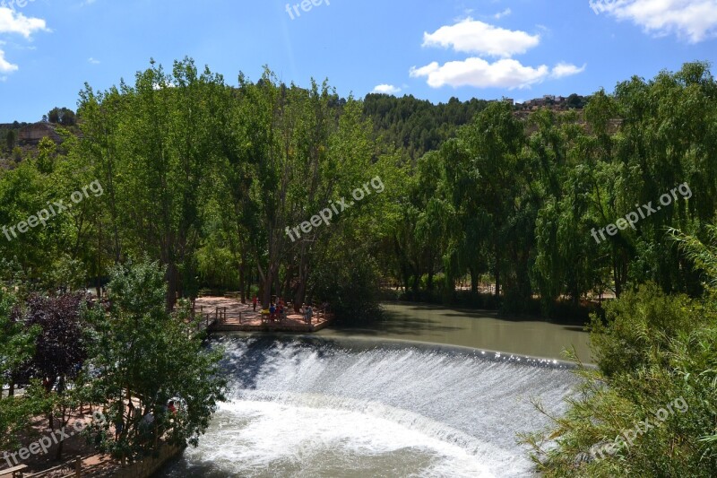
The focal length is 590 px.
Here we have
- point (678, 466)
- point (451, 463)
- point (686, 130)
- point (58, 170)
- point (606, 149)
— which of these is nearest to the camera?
point (678, 466)

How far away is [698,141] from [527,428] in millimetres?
15605

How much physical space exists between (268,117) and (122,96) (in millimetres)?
8587

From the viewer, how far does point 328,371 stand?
2402 centimetres

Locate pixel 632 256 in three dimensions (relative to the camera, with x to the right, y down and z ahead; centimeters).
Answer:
(1360, 89, 2908)

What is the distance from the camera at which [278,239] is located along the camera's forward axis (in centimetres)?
3181

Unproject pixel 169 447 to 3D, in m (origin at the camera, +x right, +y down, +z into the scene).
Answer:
(-5.55, 6.14, 17.22)

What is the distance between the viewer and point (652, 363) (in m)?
8.71

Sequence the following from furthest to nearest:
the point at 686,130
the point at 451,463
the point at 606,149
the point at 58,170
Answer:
the point at 58,170
the point at 606,149
the point at 686,130
the point at 451,463

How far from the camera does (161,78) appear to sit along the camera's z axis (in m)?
30.9

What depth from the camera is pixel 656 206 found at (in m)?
25.9

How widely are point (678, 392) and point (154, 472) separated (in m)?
14.3

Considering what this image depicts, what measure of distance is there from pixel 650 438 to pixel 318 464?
12.3 m

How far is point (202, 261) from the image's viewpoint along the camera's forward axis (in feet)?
147

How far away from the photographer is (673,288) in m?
25.1

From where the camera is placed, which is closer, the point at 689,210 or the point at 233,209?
the point at 689,210

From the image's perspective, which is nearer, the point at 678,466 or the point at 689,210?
the point at 678,466

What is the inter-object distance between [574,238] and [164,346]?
21870mm

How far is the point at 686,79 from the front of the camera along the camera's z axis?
85.3 feet

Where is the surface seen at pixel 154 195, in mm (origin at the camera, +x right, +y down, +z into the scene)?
(-10594, -2282, 30406)

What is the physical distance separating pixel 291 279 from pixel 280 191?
824 centimetres

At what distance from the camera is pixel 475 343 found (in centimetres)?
2536

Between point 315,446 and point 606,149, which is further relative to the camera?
point 606,149
